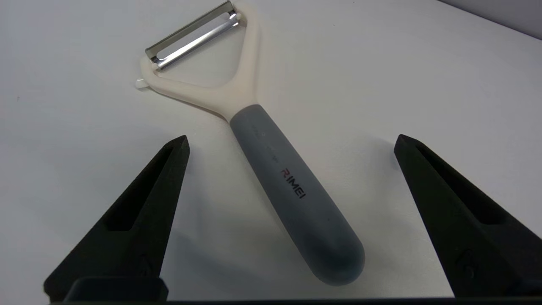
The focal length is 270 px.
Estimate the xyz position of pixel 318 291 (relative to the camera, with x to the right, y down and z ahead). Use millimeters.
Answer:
(20, 63, 127)

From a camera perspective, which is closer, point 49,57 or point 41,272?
point 41,272

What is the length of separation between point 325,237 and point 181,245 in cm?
6.9

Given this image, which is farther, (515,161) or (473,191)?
(515,161)

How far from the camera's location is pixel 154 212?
83mm

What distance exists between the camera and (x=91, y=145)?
14.1 cm

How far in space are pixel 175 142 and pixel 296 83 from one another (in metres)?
0.07

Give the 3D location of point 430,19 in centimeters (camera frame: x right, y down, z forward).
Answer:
(9.2, -8.1, 16.0)

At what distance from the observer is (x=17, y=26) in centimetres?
15.5

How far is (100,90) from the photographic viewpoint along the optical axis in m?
0.15

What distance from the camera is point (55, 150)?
0.460 ft

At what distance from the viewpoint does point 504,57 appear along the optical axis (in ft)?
0.51

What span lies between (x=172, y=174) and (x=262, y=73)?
7.9cm

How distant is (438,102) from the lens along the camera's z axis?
0.488 feet

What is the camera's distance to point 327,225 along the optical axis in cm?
11.2

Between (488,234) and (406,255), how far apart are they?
0.07m

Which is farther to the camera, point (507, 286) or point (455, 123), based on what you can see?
point (455, 123)

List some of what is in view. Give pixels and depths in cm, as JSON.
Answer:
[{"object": "white worktop", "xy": [423, 76], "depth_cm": 15.2}, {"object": "peeler", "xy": [271, 161], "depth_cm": 12.0}]
